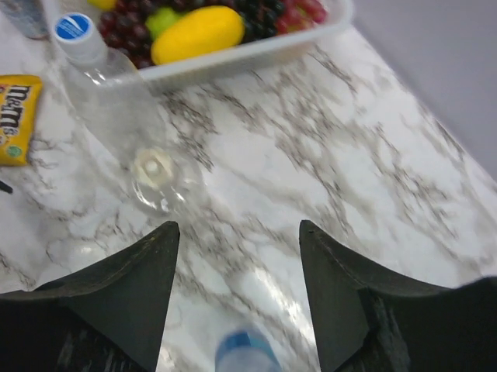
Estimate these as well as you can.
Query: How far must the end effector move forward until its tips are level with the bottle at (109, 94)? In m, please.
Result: About 0.157 m.
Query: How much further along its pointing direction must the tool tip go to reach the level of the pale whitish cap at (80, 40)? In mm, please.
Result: Roughly 145 mm.
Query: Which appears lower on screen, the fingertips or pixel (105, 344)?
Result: In the image, pixel (105, 344) appears lower than the fingertips.
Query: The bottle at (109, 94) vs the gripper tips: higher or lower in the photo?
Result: In the photo, the bottle at (109, 94) appears higher than the gripper tips.
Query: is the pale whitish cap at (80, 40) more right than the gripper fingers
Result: no
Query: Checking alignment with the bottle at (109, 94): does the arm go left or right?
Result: Should be left.
